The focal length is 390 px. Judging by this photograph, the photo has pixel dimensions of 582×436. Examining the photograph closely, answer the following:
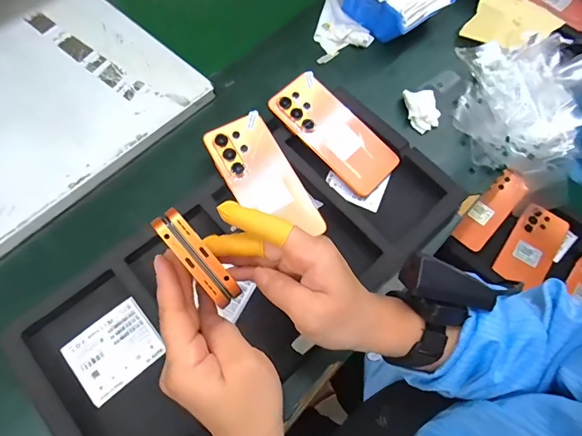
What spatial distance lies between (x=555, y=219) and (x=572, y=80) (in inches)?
10.59

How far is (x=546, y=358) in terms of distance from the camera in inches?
11.94

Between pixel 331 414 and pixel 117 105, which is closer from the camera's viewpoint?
pixel 117 105

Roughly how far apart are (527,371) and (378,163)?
26.8cm

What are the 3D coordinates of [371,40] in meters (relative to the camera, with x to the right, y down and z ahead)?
(0.123, -0.270, 0.596)

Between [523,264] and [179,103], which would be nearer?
[179,103]

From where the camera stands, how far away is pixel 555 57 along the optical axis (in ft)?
1.78

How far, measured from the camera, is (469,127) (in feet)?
1.80

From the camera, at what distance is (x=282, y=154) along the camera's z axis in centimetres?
47.1

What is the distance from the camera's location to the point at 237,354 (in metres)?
0.26

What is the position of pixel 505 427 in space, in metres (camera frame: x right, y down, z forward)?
(0.146, 0.143, 0.269)

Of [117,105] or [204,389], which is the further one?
[117,105]

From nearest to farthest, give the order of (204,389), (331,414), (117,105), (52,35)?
1. (204,389)
2. (117,105)
3. (52,35)
4. (331,414)

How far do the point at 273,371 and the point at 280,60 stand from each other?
1.522ft

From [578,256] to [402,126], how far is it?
1.318 feet

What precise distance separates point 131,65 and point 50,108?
120 millimetres

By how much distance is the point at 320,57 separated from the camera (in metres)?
0.59

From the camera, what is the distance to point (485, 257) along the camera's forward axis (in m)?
0.67

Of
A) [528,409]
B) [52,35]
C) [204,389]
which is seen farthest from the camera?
[52,35]

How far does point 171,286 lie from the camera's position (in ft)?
0.89

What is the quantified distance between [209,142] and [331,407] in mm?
481

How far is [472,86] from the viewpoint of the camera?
0.58 metres

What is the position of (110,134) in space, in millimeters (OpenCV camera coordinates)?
(-228, -105, 488)
